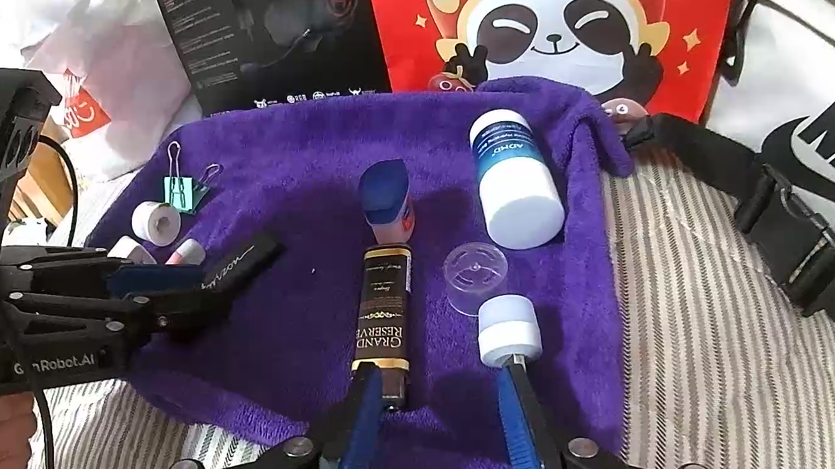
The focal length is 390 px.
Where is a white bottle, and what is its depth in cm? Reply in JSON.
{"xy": [521, 204], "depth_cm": 15.9}
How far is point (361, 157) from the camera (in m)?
0.24
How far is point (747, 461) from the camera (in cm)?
10.8
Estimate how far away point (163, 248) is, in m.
0.22
